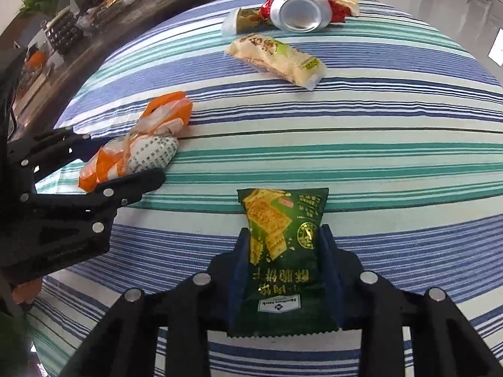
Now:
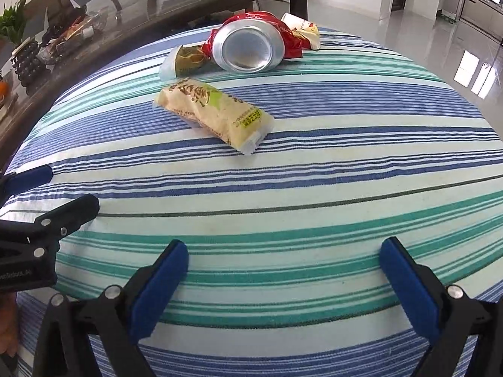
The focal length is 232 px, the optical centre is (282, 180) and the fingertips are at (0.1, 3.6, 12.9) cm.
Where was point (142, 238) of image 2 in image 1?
[222, 151]
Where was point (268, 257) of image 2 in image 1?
[326, 161]
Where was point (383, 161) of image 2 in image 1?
[411, 104]
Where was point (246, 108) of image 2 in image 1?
[307, 57]
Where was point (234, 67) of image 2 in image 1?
[289, 27]
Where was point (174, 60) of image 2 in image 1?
[235, 19]
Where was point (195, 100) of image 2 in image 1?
[265, 49]
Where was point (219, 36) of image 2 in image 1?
[276, 2]
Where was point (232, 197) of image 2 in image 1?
[297, 120]
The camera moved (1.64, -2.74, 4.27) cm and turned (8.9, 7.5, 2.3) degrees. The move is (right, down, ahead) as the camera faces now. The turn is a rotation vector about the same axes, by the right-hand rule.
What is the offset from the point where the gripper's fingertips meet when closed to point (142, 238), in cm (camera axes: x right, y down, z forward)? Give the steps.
Same point in image 1: (222, 151)
Lens distortion: too large to triangulate
Estimated depth ≈ 11.4 cm
Right of the camera ≈ -8.1 cm
Down from the camera ≈ 3.4 cm
Offset = (right, down, depth) - fingertips = (-8.1, 3.4, 11.4) - (0.1, 3.6, 12.9) = (-8.2, -0.2, -1.5) cm
Between the fingers? no
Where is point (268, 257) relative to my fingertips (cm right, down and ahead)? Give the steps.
Same point in image 1: (326, 161)
Lens distortion: small
With the camera's turn undone = (326, 161) rotated by (-8.9, -7.5, -2.3) degrees = (295, 196)
Shift in y = 196 - 257 = -61 px
Pixels from centre = 196 - 180 = 16 px
Depth = (focal length · move down - pixels from centre · move ahead) / shift = (232 · (-2.74) - 16 · 4.27) / (-61) = (-635.68 - 68.32) / (-61) = -704 / (-61) = 11.5 cm
Right of the camera ≈ -0.7 cm
Down from the camera ≈ 4.0 cm
Offset = (right, down, depth) - fingertips = (-0.7, 4.0, 11.5) - (0.1, 3.6, 12.9) = (-0.8, 0.4, -1.4) cm
Between the fingers? yes
